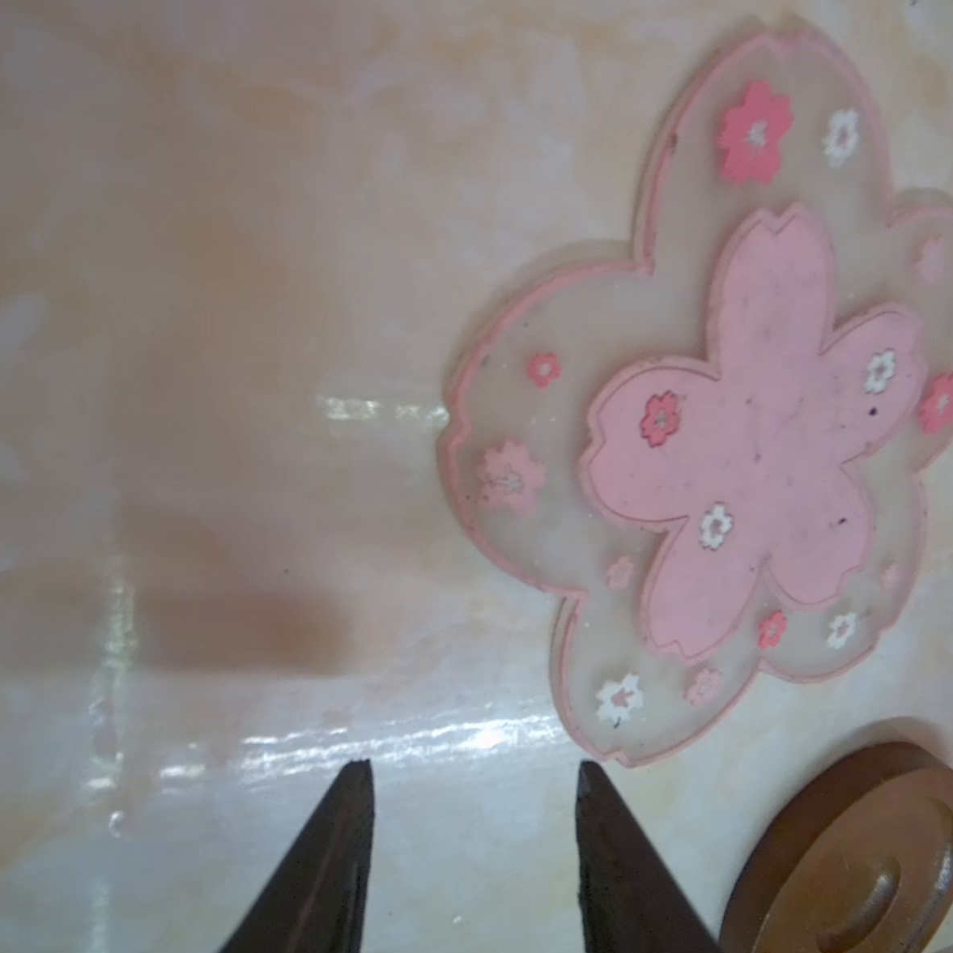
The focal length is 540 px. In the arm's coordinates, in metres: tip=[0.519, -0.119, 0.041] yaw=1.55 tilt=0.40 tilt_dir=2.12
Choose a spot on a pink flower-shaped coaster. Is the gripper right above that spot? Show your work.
Pink flower-shaped coaster: pixel (708, 399)
Where the gripper would land: (430, 698)
Offset right in the picture: about 0.066 m
Offset up in the picture: about 0.057 m
Picture right, in the arm's axes = (cos(yaw), sin(yaw)) = (cos(1.55), sin(1.55)) = (0.021, 1.000)
Picture up, in the arm's axes = (-sin(yaw), cos(yaw)) = (-1.000, 0.021)
Move = offset right * picture right + offset up * picture up = 0.066 * (0.021, 1.000) + 0.057 * (-1.000, 0.021) = (-0.056, 0.067) m
Goal = tip + move = (0.519, -0.119) + (-0.056, 0.067) = (0.463, -0.052) m
Length of the move = sqrt((-0.056)^2 + 0.067^2) = 0.087 m
Lined up (within 0.02 m)? 0.087 >= 0.02, so no
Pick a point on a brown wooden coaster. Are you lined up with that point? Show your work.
Brown wooden coaster: pixel (853, 872)
Where the gripper would land: (430, 698)
Offset right in the picture: about 0.145 m
Offset up in the picture: about -0.095 m
Picture right, in the arm's axes = (cos(yaw), sin(yaw)) = (cos(1.55), sin(1.55)) = (0.021, 1.000)
Picture up, in the arm's axes = (-sin(yaw), cos(yaw)) = (-1.000, 0.021)
Move = offset right * picture right + offset up * picture up = 0.145 * (0.021, 1.000) + (-0.095) * (-1.000, 0.021) = (0.098, 0.143) m
Goal = tip + move = (0.519, -0.119) + (0.098, 0.143) = (0.617, 0.024) m
Length of the move = sqrt(0.098^2 + 0.143^2) = 0.173 m
Lined up (within 0.02 m)? 0.173 >= 0.02, so no
